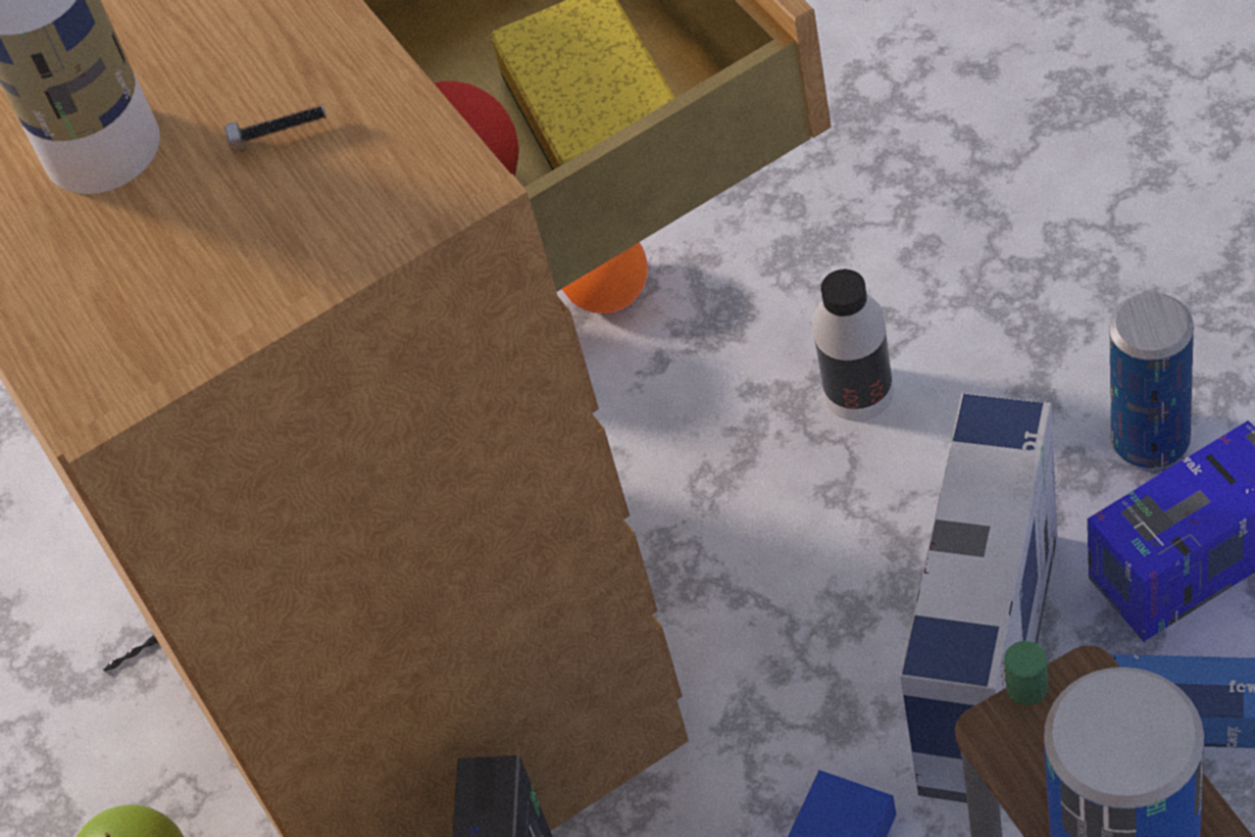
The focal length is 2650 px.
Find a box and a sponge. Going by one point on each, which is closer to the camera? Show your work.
Box: pixel (978, 576), depth ≈ 157.4 cm
Sponge: pixel (577, 74), depth ≈ 139.9 cm
Compare the depths: 139.9 < 157.4
Closer: sponge
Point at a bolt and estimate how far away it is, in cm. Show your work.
Pixel: (270, 126)
Opposite edges: (227, 140), (324, 107)
Size in the image = √((324 - 227)² + (140 - 107)²) = 102 px
Actual size ≈ 5.0 cm
Distance = focal length × actual size / size in the image = 2650 × 5.0 / 102 = 129.9 cm
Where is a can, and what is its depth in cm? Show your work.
Pixel: (1151, 379)
Opposite edges: (1110, 381), (1191, 381)
Size in the image = 1191 - 1110 = 81 px
Actual size ≈ 5.1 cm
Distance = focal length × actual size / size in the image = 2650 × 5.1 / 81 = 166.9 cm
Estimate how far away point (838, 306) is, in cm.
174.9
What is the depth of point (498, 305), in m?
1.311
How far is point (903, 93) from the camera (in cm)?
200.4
